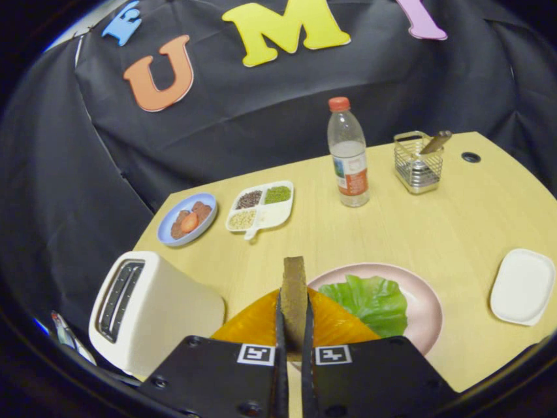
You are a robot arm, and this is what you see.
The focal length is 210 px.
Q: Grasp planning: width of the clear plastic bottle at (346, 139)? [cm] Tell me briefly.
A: 5.8 cm wide.
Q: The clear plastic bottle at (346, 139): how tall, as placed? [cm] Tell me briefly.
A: It stands 21.8 cm high.
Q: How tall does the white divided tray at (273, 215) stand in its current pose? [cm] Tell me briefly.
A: Its top is 2.4 cm up.
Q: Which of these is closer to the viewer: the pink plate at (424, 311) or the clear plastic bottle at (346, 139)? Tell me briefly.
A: It looks like the pink plate is nearer.
